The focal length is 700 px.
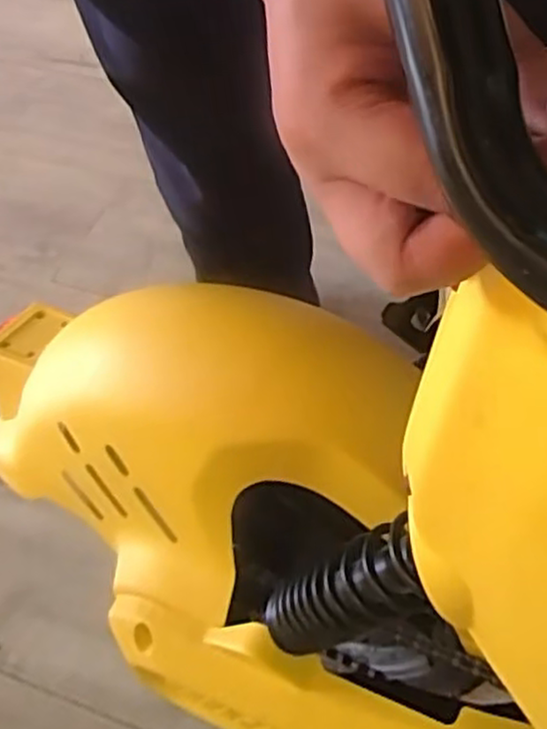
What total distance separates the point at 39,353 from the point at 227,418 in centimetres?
20.7

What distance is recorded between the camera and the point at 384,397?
16.18 inches

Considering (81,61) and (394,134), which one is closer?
(394,134)

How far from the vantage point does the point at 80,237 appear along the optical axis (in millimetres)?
1034

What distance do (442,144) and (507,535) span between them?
0.153m

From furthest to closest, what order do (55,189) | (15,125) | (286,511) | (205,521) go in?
(15,125), (55,189), (286,511), (205,521)

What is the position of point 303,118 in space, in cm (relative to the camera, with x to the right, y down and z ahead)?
(0.7, -6.3, 17.3)

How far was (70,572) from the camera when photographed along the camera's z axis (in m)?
0.810

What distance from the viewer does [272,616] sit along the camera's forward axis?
17.55 inches

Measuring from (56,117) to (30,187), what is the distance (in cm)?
17.7

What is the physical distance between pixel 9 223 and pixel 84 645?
58.4 cm

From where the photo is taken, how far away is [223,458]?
438mm

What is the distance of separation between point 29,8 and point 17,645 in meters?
1.145

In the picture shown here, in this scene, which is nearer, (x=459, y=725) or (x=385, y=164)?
(x=385, y=164)

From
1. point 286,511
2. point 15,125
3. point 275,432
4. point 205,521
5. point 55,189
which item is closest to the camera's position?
point 275,432

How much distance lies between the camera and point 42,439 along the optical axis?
0.520 meters

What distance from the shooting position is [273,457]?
16.54 inches

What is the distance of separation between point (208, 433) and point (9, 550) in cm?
47.4

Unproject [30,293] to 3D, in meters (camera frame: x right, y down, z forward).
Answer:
(-0.318, -0.102, 0.993)

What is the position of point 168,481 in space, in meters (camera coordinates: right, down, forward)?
(-0.061, 0.066, 0.466)

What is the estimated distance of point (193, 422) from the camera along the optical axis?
1.443 ft

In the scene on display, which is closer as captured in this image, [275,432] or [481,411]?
[481,411]

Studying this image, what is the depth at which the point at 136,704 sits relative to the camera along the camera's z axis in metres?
0.737
